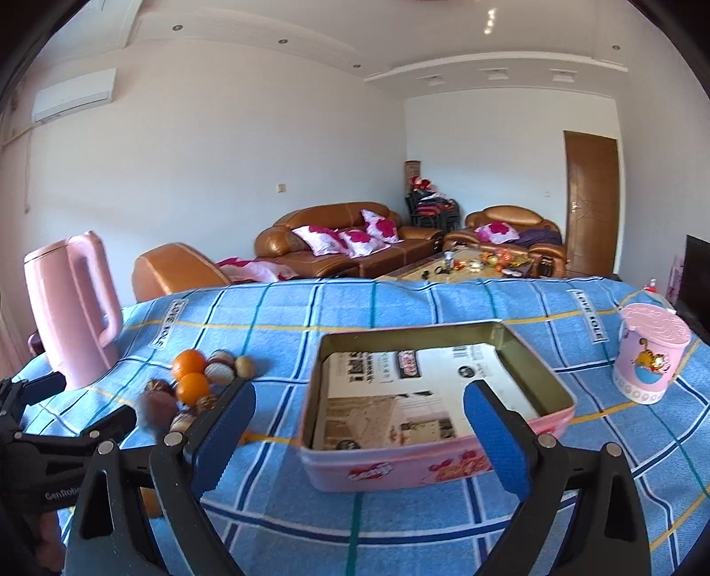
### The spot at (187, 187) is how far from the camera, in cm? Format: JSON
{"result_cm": 180.0}

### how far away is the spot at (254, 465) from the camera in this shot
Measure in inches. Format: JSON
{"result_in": 6.8}

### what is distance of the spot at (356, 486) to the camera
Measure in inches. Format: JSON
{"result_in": 6.0}

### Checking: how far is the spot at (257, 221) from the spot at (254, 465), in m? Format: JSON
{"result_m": 2.596}

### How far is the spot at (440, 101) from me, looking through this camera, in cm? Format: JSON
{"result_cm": 337.2}

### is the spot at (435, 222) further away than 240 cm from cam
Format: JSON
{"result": true}

